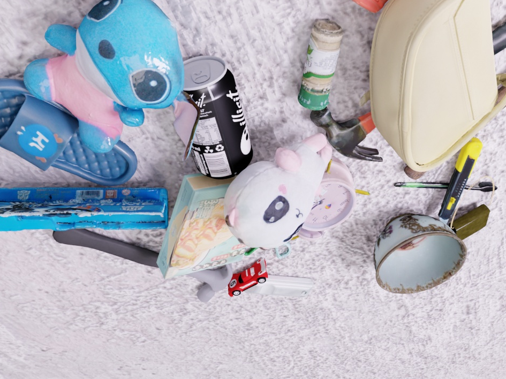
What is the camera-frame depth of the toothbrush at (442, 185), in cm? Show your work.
Opposite edges: (395, 186), (496, 186)
Actual size across the line of sight: about 17.1 cm
Size in the image = 496 - 395 = 101 px
Focal length: about 490 px
Depth = focal length * actual size / size in the image = 490 * 17.1 / 101 = 83.0 cm
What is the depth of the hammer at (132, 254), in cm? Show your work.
Opposite edges: (53, 238), (228, 282)
Actual size across the line of sight: about 30.2 cm
Size in the image = sqrt((228 - 53)^2 + (282 - 238)^2) = 180 px
Depth = focal length * actual size / size in the image = 490 * 30.2 / 180 = 82.2 cm
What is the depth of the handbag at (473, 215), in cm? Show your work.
Opposite edges: (492, 178), (458, 236)
Actual size across the line of sight: about 11.5 cm
Size in the image = sqrt((492 - 458)^2 + (236 - 178)^2) = 67 px
Depth = focal length * actual size / size in the image = 490 * 11.5 / 67 = 84.1 cm
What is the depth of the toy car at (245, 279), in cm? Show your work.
Opposite edges: (228, 287), (266, 269)
Actual size across the line of sight: about 7.8 cm
Size in the image = sqrt((266 - 228)^2 + (287 - 269)^2) = 42 px
Depth = focal length * actual size / size in the image = 490 * 7.8 / 42 = 91.0 cm
